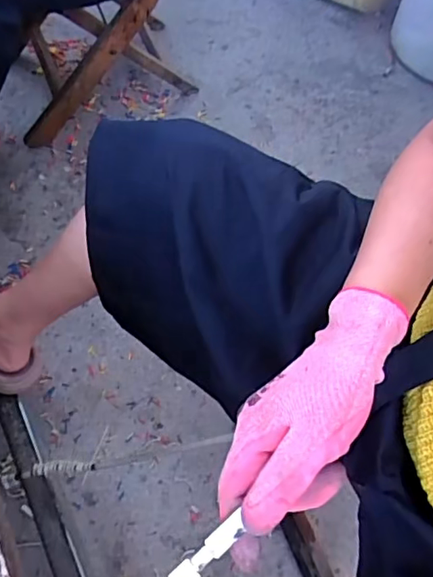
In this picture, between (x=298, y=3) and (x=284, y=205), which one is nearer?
(x=284, y=205)

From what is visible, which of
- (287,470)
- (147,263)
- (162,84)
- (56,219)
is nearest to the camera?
(287,470)

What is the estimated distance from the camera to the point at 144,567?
2.678 ft

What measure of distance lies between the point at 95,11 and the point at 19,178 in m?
0.38

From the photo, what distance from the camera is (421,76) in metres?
1.31

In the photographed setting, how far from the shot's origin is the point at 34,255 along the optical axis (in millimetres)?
1025

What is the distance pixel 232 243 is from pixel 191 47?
93.9 centimetres

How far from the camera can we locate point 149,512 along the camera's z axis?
854mm

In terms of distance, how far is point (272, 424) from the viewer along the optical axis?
11.83 inches

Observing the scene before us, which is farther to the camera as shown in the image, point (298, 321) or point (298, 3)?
point (298, 3)

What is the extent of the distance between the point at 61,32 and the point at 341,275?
1.06 metres

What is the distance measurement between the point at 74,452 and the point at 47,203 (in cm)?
49.7

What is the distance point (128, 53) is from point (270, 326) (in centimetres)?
74.7

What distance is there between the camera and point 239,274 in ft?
1.68

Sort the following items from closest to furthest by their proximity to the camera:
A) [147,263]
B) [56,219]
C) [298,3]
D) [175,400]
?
[147,263] < [175,400] < [56,219] < [298,3]

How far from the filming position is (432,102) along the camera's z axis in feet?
4.24

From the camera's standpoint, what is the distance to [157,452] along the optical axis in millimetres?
890

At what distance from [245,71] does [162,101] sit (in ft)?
0.78

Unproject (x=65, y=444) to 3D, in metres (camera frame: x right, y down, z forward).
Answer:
(-0.246, 0.253, 0.884)

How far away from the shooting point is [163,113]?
119.3cm

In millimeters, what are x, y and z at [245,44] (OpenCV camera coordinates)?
(76, -630, 1323)

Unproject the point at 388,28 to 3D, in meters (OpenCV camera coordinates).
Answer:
(0.454, -0.690, 1.359)
